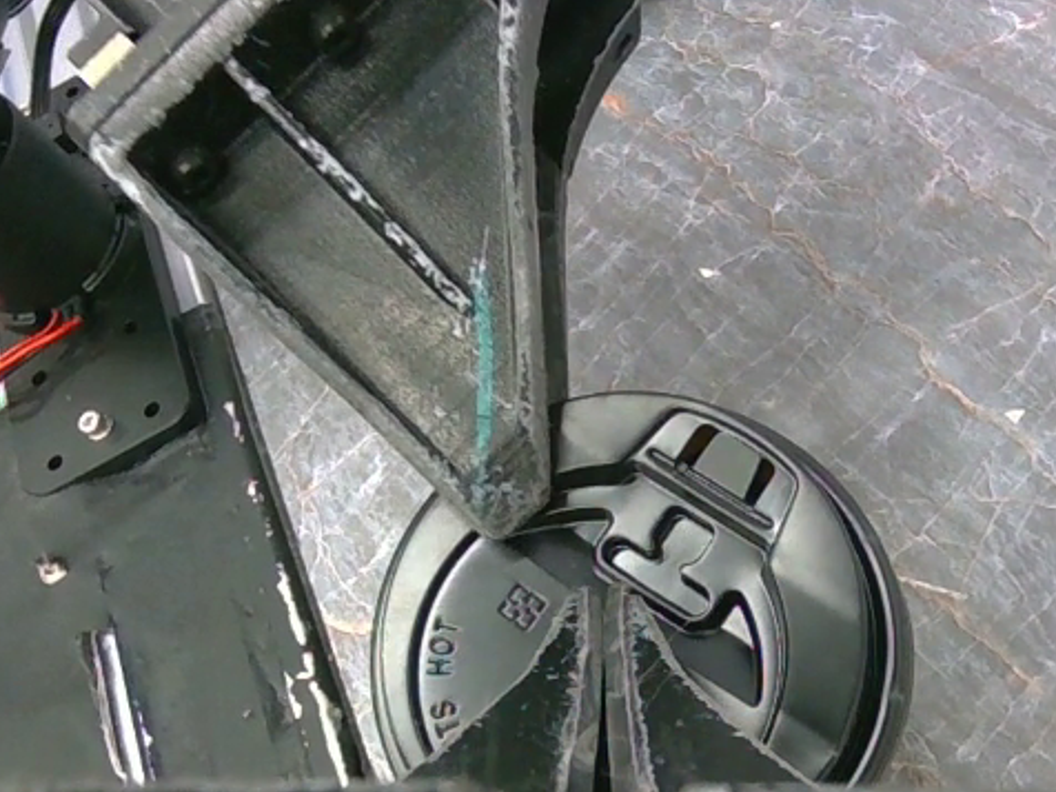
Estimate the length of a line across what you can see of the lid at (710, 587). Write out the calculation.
Real size ≈ 8.5 cm
Endpoints: (386, 579), (899, 592)
Apparent size = √((899 - 386)² + (592 - 579)²) = 513 px
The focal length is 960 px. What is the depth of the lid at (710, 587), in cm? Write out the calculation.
Distance from the camera = focal length · real size / apparent size = 960 · 8.5 / 513 = 15.9 cm
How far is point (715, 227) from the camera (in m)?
0.32
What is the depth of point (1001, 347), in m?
0.28
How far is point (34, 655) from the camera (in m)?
0.32
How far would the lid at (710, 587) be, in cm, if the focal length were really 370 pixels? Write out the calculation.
Distance from the camera = focal length · real size / apparent size = 370 · 8.5 / 513 = 6.1 cm
